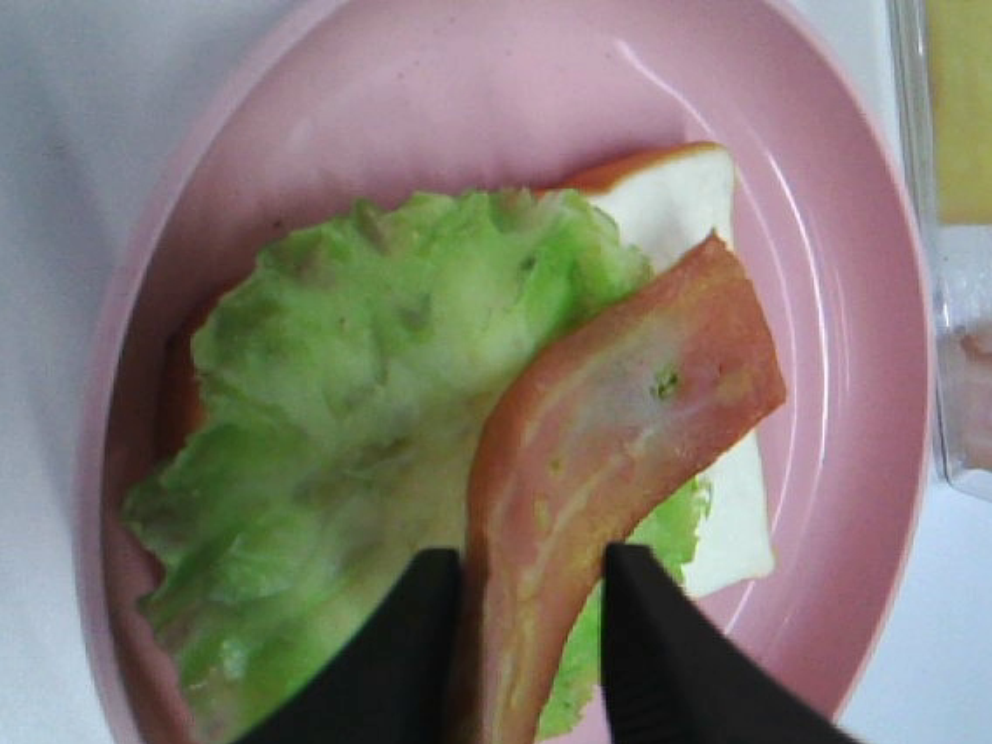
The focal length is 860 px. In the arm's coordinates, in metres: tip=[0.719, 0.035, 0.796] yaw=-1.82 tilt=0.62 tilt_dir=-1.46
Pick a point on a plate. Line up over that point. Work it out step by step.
Plate: at (381, 100)
Where the gripper would land: (527, 607)
Gap right in the image ≈ 0.006 m (measured parallel to the ground, though from here the point appears left of the landing spot)
Gap up in the image ≈ 0.076 m
Image right, in the arm's axes = (cos(yaw), sin(yaw)) = (cos(-1.82), sin(-1.82)) = (-0.247, -0.969)
Image up, in the arm's axes = (-sin(yaw), cos(yaw)) = (0.969, -0.247)
Move = gap right × image right + gap up × image up = 0.006 × (-0.247, -0.969) + 0.076 × (0.969, -0.247) = (0.072, -0.025) m
Goal = tip + move = (0.719, 0.035) + (0.072, -0.025) = (0.791, 0.010) m
Distance to move = √(0.072² + (-0.025)²) = 0.076 m
Lined up before moving (within 0.02 m)? 0.076 ≥ 0.02, so no
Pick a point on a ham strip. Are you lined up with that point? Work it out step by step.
Ham strip: at (629, 402)
Where the gripper would land: (527, 607)
Gap right in the image ≈ 0.038 m
Gap up in the image ≈ 0.022 m
Image right, in the arm's axes = (cos(yaw), sin(yaw)) = (cos(-1.82), sin(-1.82)) = (-0.247, -0.969)
Image up, in the arm's axes = (-sin(yaw), cos(yaw)) = (0.969, -0.247)
Move = gap right × image right + gap up × image up = 0.038 × (-0.247, -0.969) + 0.022 × (0.969, -0.247) = (0.012, -0.042) m
Goal = tip + move = (0.719, 0.035) + (0.012, -0.042) = (0.731, -0.007) m
Distance to move = √(0.012² + (-0.042)²) = 0.044 m
Lined up (within 0.02 m)? 0.044 ≥ 0.02, so no
